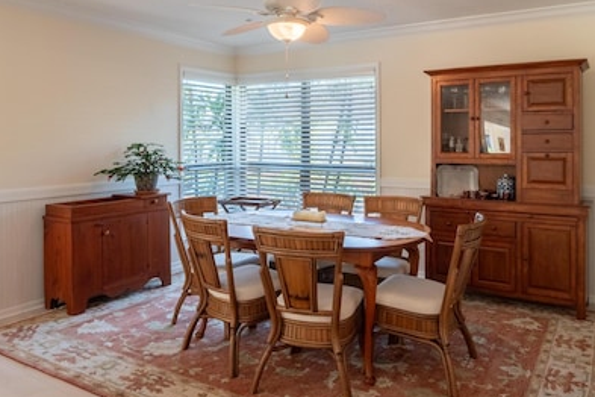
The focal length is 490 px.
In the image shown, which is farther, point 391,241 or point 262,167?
point 262,167

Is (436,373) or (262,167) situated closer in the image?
(436,373)

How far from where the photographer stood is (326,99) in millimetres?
5503

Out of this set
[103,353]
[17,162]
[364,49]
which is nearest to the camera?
[103,353]

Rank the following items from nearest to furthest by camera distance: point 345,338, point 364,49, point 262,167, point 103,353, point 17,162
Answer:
point 345,338 → point 103,353 → point 17,162 → point 364,49 → point 262,167

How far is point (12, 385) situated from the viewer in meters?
2.94

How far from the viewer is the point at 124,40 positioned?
15.7ft

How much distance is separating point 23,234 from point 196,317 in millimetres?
1855

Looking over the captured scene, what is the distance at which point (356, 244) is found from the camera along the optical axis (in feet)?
9.35

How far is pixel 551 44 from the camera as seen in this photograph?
4.20m

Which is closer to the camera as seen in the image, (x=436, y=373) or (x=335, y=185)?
(x=436, y=373)

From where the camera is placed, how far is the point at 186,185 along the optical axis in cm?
563

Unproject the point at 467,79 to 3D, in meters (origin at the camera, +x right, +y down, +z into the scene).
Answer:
(1.49, -1.05, 4.23)

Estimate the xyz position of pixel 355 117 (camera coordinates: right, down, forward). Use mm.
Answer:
(633, -896, 5330)

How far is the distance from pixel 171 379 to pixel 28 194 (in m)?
2.18

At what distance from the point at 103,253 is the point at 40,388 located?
1.46 m

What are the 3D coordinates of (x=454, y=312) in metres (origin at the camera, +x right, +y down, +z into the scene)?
(0.93, 0.66, 2.94)

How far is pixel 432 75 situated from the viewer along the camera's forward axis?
4395 millimetres

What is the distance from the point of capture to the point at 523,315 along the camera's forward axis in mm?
3910

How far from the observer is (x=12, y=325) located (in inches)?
153

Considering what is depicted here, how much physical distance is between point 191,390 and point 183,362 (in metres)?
0.37

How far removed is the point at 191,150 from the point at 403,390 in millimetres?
3744

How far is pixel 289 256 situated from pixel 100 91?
3028mm
